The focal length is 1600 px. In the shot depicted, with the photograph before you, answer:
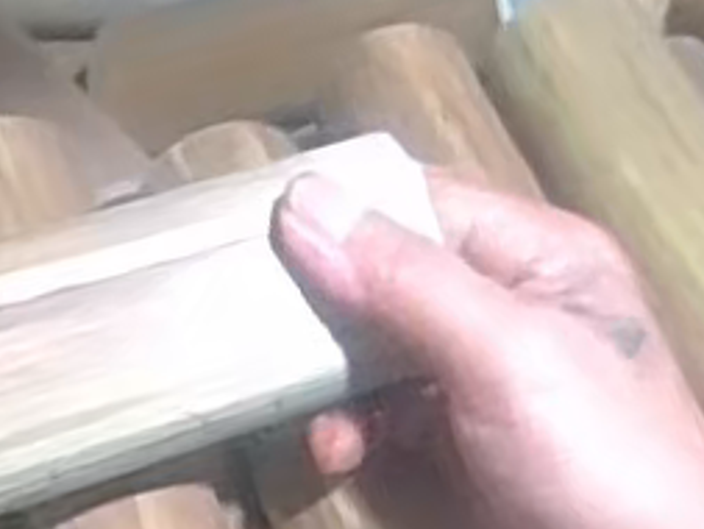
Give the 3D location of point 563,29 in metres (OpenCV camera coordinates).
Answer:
(0.065, -0.072, 0.497)

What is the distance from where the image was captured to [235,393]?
0.35 m

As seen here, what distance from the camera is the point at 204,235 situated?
1.145 feet

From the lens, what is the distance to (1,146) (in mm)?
465

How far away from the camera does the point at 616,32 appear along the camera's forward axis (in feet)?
1.62

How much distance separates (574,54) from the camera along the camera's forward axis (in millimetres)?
489

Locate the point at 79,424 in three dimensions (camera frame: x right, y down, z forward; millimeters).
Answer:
(-59, 35, 348)

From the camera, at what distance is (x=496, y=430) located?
326mm

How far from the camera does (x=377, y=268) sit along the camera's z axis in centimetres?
33.5

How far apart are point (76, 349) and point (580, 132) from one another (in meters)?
0.19

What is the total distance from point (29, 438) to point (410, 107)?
178 millimetres

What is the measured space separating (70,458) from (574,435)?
0.361 feet

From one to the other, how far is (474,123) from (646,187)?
0.06 metres

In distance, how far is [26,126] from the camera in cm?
47.0

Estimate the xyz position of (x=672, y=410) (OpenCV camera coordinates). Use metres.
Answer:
(0.067, 0.031, 0.331)

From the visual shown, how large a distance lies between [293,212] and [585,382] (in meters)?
0.07

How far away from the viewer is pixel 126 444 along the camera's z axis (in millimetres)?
352
